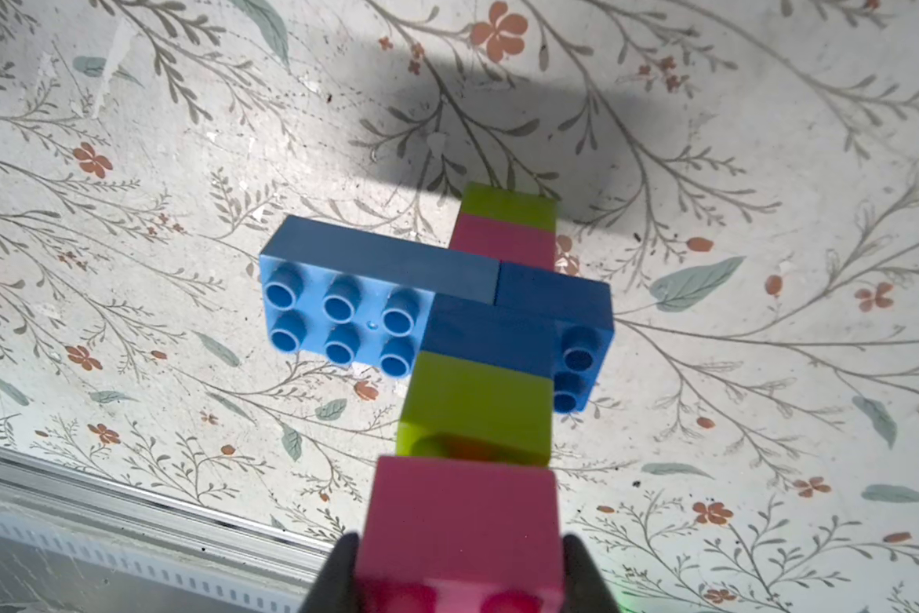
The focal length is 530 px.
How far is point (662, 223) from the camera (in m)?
0.18
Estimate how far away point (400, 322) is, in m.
0.14
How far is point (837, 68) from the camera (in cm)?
14.6
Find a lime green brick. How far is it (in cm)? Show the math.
Location: (474, 413)
Opposite edges: (405, 402), (551, 414)
Span in pixels = √((551 - 405)² + (414 - 402)²) = 146 px
Real span ≈ 3.2 cm
Distance from the camera = focal length × real span / span in pixels = 530 × 3.2 / 146 = 11.6 cm
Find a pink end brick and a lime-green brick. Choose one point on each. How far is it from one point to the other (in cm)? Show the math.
Pink end brick: pixel (459, 573), depth ≈ 8.1 cm
Lime-green brick: pixel (490, 203), depth ≈ 17.6 cm
Difference across the image ≈ 6.4 cm
Depth difference = 17.6 - 8.1 = 9.5 cm
Distance = √(difference across the image² + depth difference²) = √(6.4² + 9.5²) = 11.5 cm
